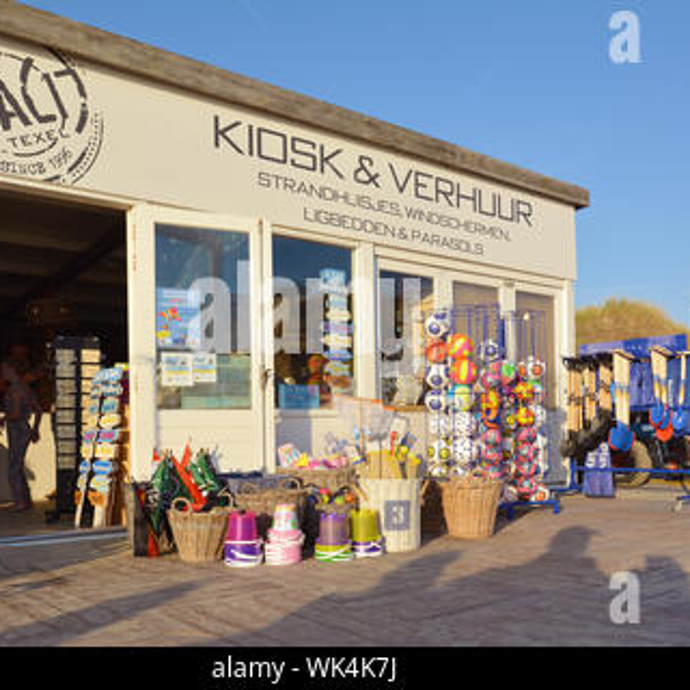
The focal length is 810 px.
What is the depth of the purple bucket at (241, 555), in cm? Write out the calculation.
Edges: (223, 553), (263, 553)
Actual span ≈ 26.1 cm
Span in the image = 263 - 223 = 40 px
Distance = focal length · actual span / span in the image = 810 · 26.1 / 40 = 528.5 cm
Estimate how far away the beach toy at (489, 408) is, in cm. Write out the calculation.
Edges: (491, 389), (491, 428)
Actual span ≈ 34.5 cm
Span in the image = 428 - 389 = 39 px
Distance = focal length · actual span / span in the image = 810 · 34.5 / 39 = 716.5 cm
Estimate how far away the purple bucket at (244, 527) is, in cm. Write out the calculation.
Edges: (225, 535), (259, 535)
Actual span ≈ 22.6 cm
Span in the image = 259 - 225 = 34 px
Distance = focal length · actual span / span in the image = 810 · 22.6 / 34 = 538.4 cm
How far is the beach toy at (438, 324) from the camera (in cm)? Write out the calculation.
Edges: (437, 310), (437, 338)
Actual span ≈ 26.0 cm
Span in the image = 338 - 310 = 28 px
Distance = focal length · actual span / span in the image = 810 · 26.0 / 28 = 752.1 cm
